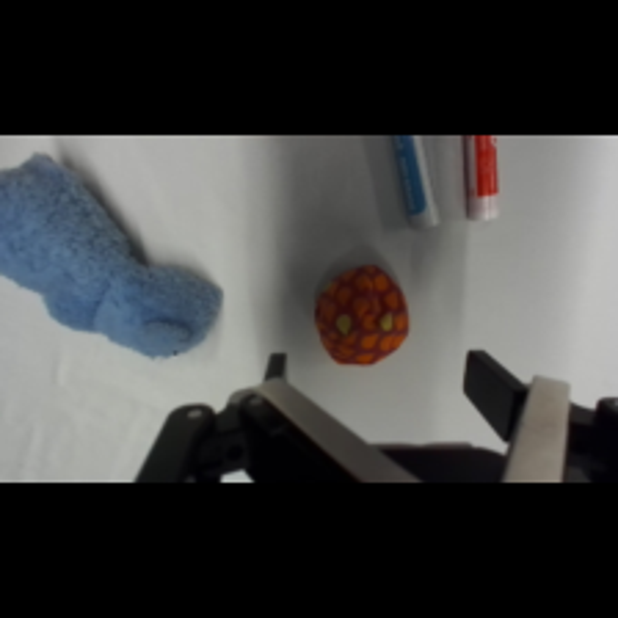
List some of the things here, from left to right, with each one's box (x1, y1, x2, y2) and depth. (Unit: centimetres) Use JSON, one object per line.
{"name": "blue plush toy", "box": [0, 154, 221, 356], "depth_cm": 18.7}
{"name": "orange patterned ball", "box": [317, 265, 408, 364], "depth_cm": 21.1}
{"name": "blue marker", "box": [395, 135, 439, 229], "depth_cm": 22.5}
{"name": "red marker", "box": [464, 135, 499, 221], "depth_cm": 21.5}

